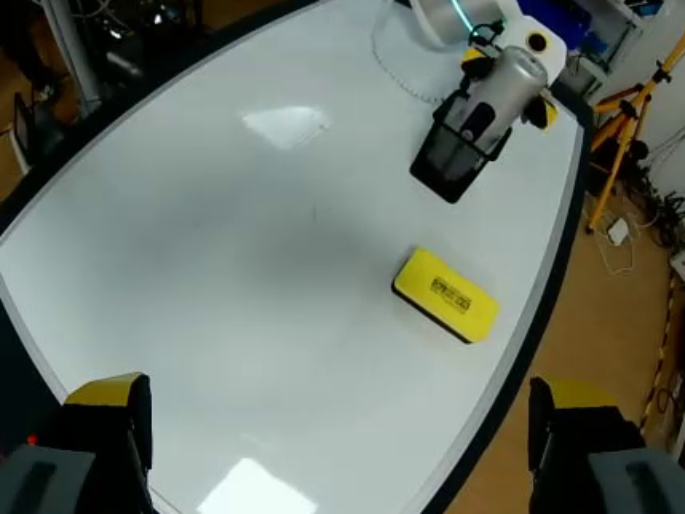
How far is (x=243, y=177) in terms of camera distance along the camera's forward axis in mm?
362

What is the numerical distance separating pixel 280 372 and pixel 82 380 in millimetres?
214

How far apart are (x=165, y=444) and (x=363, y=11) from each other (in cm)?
75.8

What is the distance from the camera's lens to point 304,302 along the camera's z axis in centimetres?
32.2

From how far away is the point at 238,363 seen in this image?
291 millimetres

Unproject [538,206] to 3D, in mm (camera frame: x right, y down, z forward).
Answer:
(278, -67, 415)

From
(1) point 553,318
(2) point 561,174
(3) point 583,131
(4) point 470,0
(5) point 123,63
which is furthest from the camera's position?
(1) point 553,318

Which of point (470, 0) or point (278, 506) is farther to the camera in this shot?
point (470, 0)

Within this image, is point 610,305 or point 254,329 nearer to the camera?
point 254,329

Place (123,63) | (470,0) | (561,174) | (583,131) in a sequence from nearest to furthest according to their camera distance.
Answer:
(470,0), (561,174), (583,131), (123,63)

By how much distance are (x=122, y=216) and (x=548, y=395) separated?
0.403 meters

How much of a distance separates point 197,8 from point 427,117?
64.15 inches

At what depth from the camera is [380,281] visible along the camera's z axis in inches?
13.44

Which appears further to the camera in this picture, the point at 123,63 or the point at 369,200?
the point at 123,63

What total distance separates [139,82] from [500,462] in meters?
1.503

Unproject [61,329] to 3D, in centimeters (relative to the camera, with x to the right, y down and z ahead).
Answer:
(-30.3, 8.5, 26.4)

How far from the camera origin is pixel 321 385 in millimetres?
295

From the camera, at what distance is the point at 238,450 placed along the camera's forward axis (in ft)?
0.853

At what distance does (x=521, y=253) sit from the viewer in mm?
381

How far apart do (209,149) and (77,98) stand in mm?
926

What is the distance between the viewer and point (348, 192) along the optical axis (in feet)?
1.232

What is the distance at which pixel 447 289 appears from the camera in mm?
319

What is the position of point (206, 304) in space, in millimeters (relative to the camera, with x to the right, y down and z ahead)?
(-131, 47, 306)
